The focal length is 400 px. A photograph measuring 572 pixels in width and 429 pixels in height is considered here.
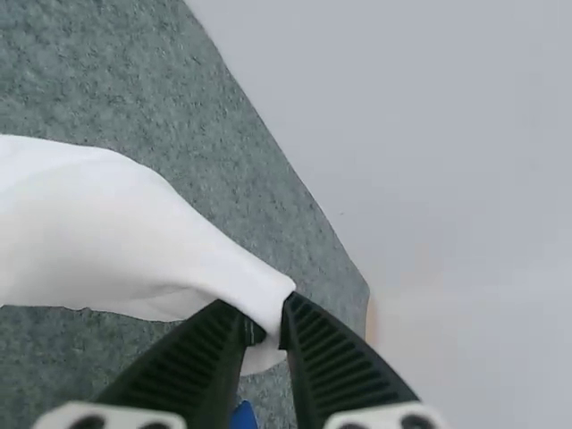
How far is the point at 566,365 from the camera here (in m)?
0.42

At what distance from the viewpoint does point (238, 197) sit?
0.37 meters

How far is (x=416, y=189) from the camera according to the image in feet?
1.43

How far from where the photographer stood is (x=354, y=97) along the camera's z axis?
1.251ft

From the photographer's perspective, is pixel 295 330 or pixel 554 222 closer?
pixel 295 330

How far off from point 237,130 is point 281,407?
252mm

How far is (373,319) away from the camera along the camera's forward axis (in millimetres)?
565

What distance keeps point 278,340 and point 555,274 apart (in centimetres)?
45.6

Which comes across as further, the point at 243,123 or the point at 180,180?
the point at 243,123

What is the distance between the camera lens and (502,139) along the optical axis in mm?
369

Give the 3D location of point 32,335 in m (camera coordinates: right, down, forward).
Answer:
(-0.119, 0.060, 0.195)

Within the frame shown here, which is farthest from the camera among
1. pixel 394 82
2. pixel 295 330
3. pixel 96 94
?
pixel 394 82

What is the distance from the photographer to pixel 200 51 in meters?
0.37

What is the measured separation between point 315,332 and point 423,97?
315mm

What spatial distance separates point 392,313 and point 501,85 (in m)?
0.33

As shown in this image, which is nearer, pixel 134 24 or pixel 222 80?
pixel 134 24

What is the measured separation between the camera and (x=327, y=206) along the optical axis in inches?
19.75

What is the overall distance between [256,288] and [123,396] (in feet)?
0.16

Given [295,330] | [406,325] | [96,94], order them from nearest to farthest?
1. [295,330]
2. [96,94]
3. [406,325]

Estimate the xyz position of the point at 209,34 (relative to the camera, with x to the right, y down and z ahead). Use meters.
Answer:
(-0.066, -0.161, 0.372)

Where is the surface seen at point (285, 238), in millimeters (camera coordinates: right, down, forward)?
(3, 28, 421)

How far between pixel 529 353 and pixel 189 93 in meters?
0.45

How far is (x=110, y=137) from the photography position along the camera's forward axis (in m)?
0.26
